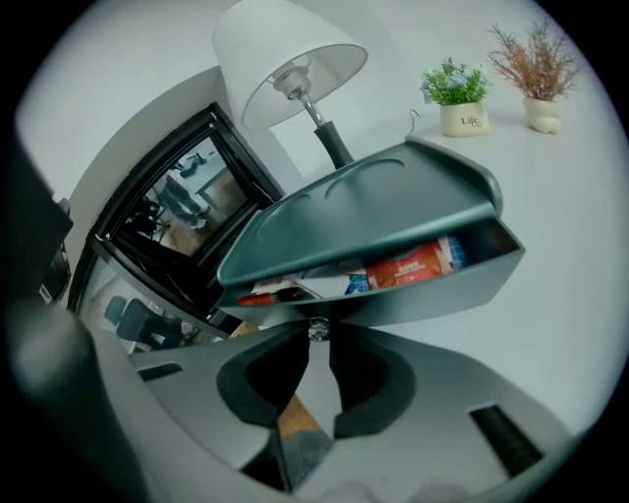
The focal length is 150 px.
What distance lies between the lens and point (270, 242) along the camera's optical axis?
14.8 centimetres

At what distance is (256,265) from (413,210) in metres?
0.14

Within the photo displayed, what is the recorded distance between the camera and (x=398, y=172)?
0.11 meters

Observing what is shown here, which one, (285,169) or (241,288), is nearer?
(241,288)

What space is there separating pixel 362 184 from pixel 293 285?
10.6 cm

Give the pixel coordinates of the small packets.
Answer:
(413, 268)

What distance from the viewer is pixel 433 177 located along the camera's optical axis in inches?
3.12

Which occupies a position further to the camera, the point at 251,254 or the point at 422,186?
the point at 251,254

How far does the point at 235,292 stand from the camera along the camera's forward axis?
14.7 cm

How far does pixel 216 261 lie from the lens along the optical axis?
1119 millimetres

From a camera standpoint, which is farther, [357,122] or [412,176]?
[357,122]

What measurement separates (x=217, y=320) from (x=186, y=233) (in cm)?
79.8

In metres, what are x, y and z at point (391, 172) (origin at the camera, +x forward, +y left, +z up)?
(0.111, -0.064, 0.066)

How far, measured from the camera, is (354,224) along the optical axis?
0.10m

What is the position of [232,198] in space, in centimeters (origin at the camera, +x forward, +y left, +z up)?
(117.8, 75.6, 44.3)

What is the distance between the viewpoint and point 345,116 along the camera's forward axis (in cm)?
62.5

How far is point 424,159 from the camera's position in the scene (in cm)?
9.7

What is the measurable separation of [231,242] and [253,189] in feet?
1.70
